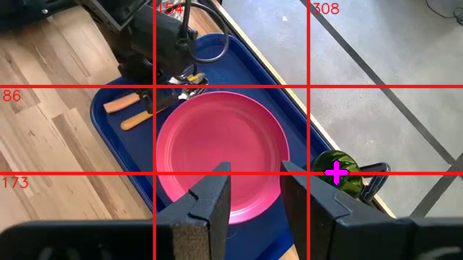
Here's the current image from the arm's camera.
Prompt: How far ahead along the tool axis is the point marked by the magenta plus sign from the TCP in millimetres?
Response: Something like 255 mm.

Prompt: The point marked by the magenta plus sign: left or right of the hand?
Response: Right for the point marked by the magenta plus sign.

